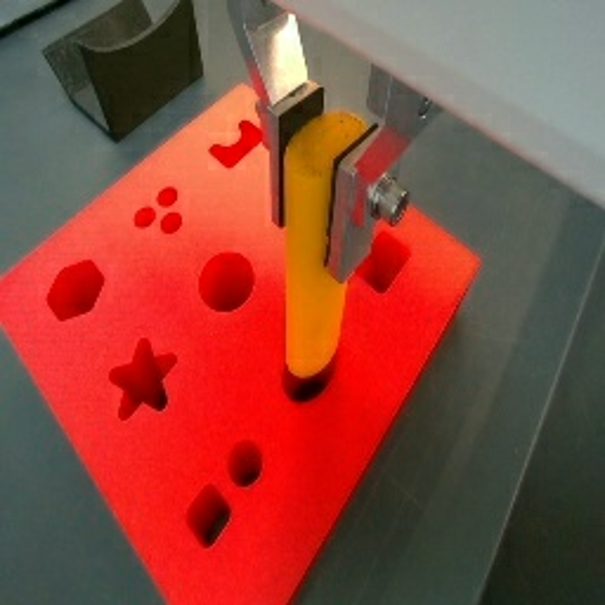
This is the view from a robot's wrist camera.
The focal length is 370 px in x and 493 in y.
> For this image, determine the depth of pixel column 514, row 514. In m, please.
0.224 meters
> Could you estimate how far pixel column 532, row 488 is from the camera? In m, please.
0.224 meters
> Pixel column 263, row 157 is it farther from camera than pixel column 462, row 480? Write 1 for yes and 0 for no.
1
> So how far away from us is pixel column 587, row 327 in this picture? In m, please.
0.269 meters
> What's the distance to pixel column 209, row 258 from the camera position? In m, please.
0.245 meters
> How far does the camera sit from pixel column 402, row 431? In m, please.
0.248 meters
